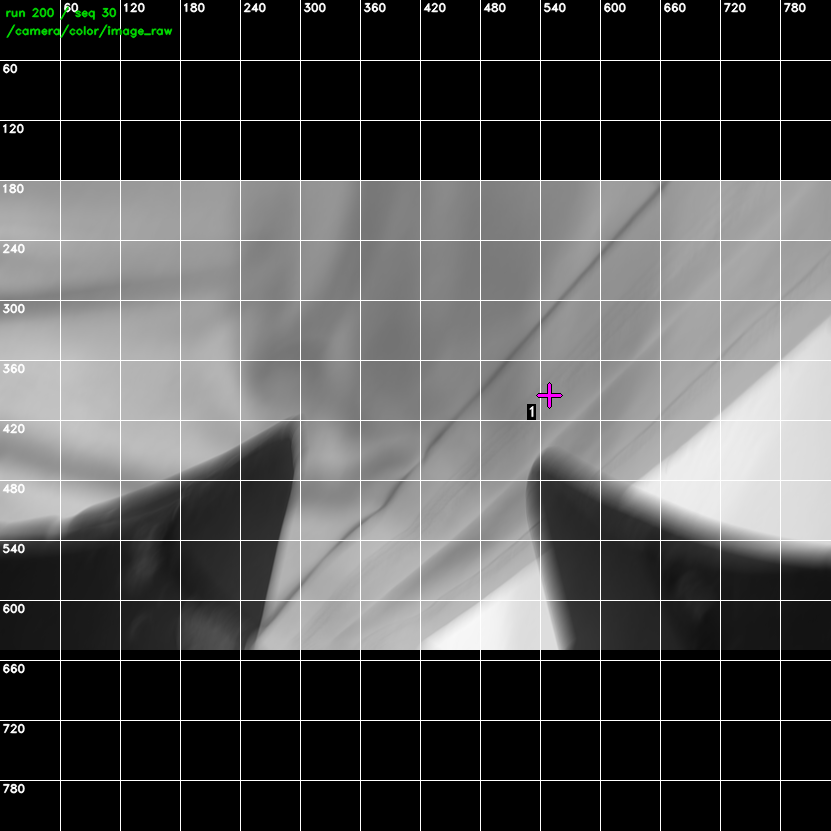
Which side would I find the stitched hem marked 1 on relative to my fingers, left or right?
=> right
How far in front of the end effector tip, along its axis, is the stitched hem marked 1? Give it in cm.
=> 3.2 centimetres
